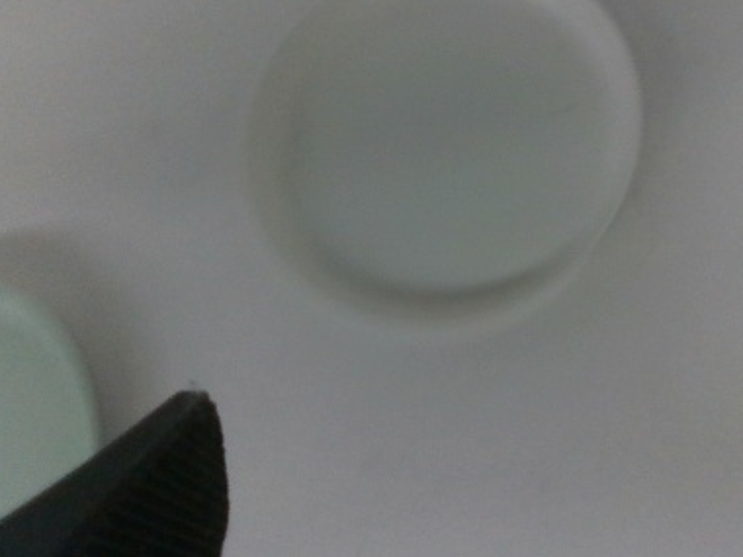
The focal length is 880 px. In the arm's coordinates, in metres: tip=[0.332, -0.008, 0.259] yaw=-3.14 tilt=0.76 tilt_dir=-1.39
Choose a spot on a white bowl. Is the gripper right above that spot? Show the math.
White bowl: pixel (448, 122)
Spot straight below the gripper: (566, 552)
Gap right in the image ≈ -0.045 m
Gap up in the image ≈ 0.189 m
Image right, in the arm's axes = (cos(yaw), sin(yaw)) = (cos(-3.14), sin(-3.14)) = (-1.000, -0.002)
Image up, in the arm's axes = (-sin(yaw), cos(yaw)) = (0.002, -1.000)
Move = gap right · image right + gap up · image up = -0.045 · (-1.000, -0.002) + 0.189 · (0.002, -1.000) = (0.045, -0.189) m
New position = tip + move = (0.332, -0.008) + (0.045, -0.189) = (0.377, -0.197) m
Distance to move = √(0.045² + (-0.189)²) = 0.194 m
Lined up (within 0.02 m)? 0.194 ≥ 0.02, so no
